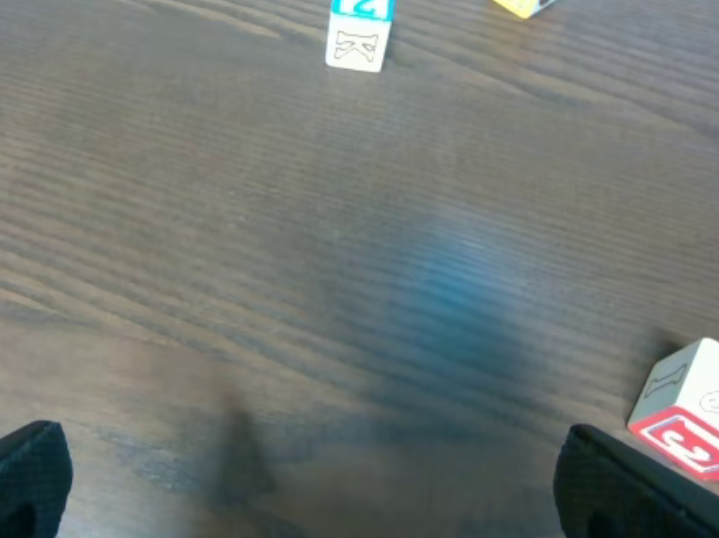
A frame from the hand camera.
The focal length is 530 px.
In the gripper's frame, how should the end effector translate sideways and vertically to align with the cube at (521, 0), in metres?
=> Right: 0.122 m / up: 0.075 m
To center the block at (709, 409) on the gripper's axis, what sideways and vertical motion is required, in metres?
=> Right: 0.125 m / down: 0.041 m
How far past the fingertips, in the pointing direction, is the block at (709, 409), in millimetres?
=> 57 mm
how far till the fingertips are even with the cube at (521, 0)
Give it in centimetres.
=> 26.8 cm
